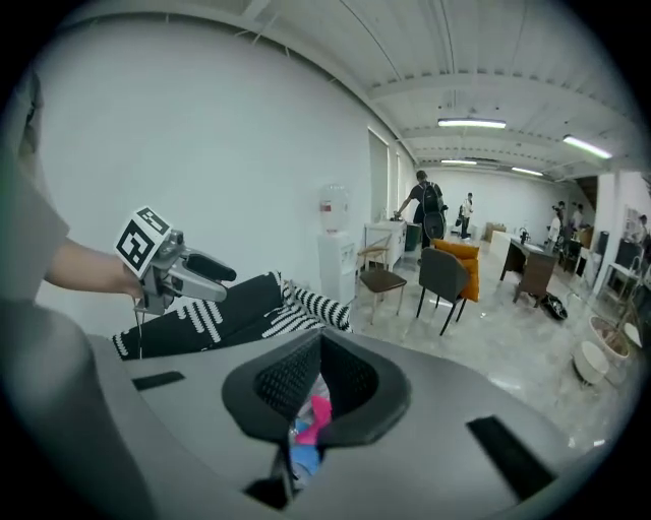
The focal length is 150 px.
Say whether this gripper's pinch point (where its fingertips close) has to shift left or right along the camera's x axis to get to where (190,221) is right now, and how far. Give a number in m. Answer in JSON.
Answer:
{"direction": "left", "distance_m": 0.711}

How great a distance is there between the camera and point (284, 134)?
1.013 m

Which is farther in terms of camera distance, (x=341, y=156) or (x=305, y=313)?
(x=341, y=156)

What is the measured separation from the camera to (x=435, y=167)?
4245 mm

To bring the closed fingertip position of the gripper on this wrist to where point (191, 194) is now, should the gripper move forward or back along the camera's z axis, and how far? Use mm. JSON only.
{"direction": "forward", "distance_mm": 551}

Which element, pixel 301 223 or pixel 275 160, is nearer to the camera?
pixel 275 160

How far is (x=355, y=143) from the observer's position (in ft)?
5.917

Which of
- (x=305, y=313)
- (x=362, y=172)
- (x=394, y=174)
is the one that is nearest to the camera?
(x=305, y=313)

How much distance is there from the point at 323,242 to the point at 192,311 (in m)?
1.288

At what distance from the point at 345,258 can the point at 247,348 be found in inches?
62.95

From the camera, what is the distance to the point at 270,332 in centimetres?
99.6

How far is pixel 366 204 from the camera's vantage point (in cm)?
228.6

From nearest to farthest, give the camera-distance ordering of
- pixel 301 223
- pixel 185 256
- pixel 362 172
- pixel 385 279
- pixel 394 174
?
1. pixel 185 256
2. pixel 301 223
3. pixel 385 279
4. pixel 362 172
5. pixel 394 174

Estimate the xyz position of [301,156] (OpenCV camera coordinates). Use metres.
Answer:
(-0.181, -0.835, 1.192)

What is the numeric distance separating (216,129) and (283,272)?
112.0 cm

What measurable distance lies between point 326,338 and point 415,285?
2.673 meters

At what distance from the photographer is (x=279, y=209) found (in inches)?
44.61

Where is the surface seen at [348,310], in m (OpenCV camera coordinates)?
(0.171, 0.376, 0.990)

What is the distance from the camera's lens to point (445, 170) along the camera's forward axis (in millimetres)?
4057

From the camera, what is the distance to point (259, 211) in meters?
1.011

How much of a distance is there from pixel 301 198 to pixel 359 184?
3.728ft

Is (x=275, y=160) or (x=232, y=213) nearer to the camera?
(x=232, y=213)

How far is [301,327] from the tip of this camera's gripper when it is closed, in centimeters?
104.5

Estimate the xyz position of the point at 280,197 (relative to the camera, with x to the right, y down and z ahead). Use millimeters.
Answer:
(-323, -432, 1116)

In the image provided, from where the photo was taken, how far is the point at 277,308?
3.663 feet

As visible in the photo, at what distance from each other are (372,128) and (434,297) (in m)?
2.903

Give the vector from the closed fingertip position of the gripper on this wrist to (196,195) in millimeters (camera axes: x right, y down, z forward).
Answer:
(-684, -375, 574)
